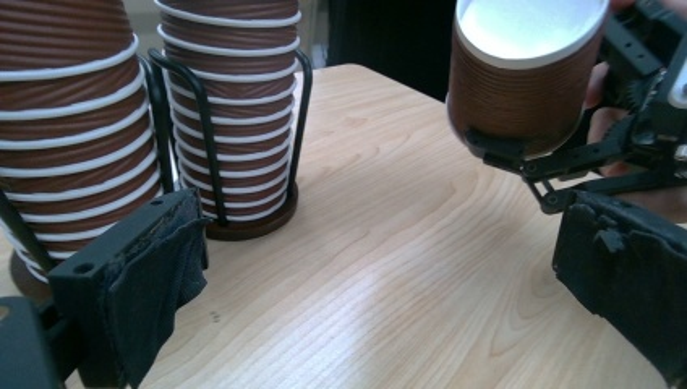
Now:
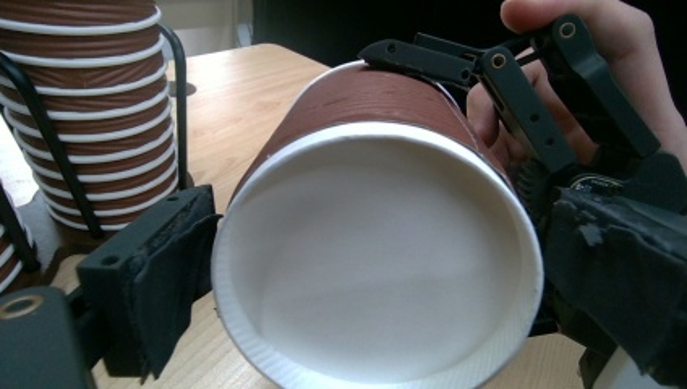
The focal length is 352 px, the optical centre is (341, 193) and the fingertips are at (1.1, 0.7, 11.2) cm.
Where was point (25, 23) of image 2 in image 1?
[211, 47]
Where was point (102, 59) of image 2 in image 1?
[257, 75]
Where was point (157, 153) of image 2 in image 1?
[279, 156]
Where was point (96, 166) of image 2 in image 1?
[234, 164]
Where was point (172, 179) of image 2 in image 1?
[284, 180]
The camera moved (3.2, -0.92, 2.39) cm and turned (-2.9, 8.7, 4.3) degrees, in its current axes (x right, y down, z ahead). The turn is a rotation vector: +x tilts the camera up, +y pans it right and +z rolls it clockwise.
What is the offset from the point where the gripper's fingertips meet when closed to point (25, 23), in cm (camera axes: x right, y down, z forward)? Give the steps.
Match in image 1: (211, 47)
Lens distortion: small
With the camera's turn undone = (211, 47) rotated by (2.9, -8.7, -4.3) degrees = (129, 27)
Parallax in x = 129 − 25 = 104 px
Pixels from centre = 129 − 341 = -212 px
Depth = (focal length × move right − pixels from centre × move ahead) ÷ parallax = (352 × 3.2 − (-212) × 2.39) ÷ 104 = (1126.4 − (-506.68)) ÷ 104 = 1633.08 ÷ 104 = 15.7 cm
Right of the camera = (x − centre x) × depth ÷ focal length = (25 − 341) × 15.7 ÷ 352 = -14.1 cm
Down from the camera = (y − centre y) × depth ÷ focal length = (23 − 193) × 15.7 ÷ 352 = -7.6 cm
From the fingertips = (right, down, depth) − fingertips = (-14.1, -7.6, 15.7) − (1.1, 0.7, 11.2) = (-15.2, -8.3, 4.5) cm
Would the fingertips close on that exact spot? no
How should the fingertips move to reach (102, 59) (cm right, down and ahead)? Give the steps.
Match in image 1: (257, 75)
Lens distortion: small
With the camera's turn undone = (257, 75) rotated by (2.9, -8.7, -4.3) degrees = (186, 57)
Parallax in x = 186 − 102 = 84 px
Pixels from centre = 186 − 341 = -155 px
Depth = (focal length × move right − pixels from centre × move ahead) ÷ parallax = (352 × 3.2 − (-155) × 2.39) ÷ 84 = (1126.4 − (-370.45)) ÷ 84 = 1496.85 ÷ 84 = 17.8 cm
Right of the camera ≈ -12.2 cm
Down from the camera ≈ -6.9 cm
From the fingertips = (right, down, depth) − fingertips = (-12.2, -6.9, 17.8) − (1.1, 0.7, 11.2) = (-13.3, -7.6, 6.6) cm
Would the fingertips close on that exact spot? no
